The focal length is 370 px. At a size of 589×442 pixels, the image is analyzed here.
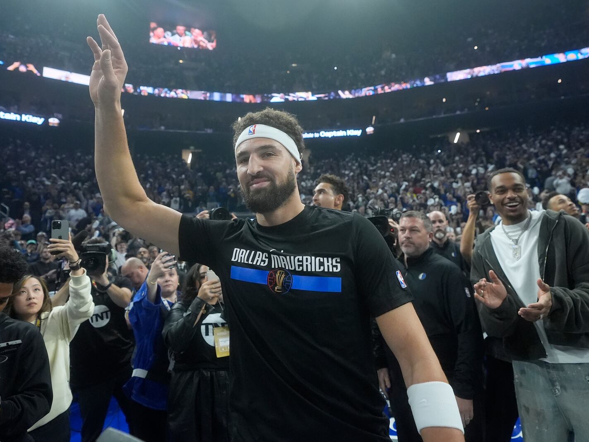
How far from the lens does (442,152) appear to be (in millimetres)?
22430

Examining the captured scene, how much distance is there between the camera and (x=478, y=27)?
25.5 meters

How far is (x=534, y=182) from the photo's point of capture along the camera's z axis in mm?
14682

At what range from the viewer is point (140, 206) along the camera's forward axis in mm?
1515

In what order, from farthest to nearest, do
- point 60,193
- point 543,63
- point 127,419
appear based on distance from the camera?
point 543,63
point 60,193
point 127,419

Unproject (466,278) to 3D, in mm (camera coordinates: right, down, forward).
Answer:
(1408, 475, 3022)

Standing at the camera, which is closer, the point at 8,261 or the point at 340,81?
the point at 8,261

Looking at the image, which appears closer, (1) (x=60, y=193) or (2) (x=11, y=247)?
(2) (x=11, y=247)

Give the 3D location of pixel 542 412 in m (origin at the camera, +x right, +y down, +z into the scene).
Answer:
(1.47, 1.13, 2.18)

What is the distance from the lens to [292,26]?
28.7 meters

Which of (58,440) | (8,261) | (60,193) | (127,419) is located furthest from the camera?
(60,193)

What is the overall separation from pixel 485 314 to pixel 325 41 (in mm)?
31283

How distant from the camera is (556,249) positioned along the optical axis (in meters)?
2.26

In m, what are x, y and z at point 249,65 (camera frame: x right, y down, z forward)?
(-3.47, -12.09, 28.83)

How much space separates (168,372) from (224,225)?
1989mm

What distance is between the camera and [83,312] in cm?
274

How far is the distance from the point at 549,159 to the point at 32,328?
19857mm

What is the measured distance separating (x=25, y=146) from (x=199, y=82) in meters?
12.2

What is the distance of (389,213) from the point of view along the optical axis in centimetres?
357

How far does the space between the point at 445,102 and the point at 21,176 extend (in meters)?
23.9

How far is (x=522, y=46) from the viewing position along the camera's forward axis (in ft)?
71.8

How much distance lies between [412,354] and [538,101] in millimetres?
24065

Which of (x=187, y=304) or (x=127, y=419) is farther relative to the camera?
(x=127, y=419)
